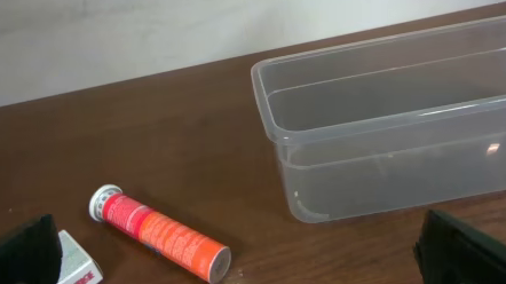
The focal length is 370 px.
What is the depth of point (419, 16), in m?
0.645
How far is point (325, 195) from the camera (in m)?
0.282
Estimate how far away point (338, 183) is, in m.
0.275
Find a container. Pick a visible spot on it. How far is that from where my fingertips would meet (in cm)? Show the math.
Where the fingertips would meet: at (239, 232), depth: about 9.5 cm
Container: at (400, 129), depth: about 25.4 cm
Forward = object depth - fingertip depth = 25.4 - 9.5 = 15.9 cm
Right of the fingertips: about 10.8 cm
Down from the fingertips: about -1.3 cm
Straight-line distance = sqrt(forward^2 + right^2 + down^2) = sqrt(15.9^2 + 10.8^2 + (-1.3)^2) = 19.3 cm
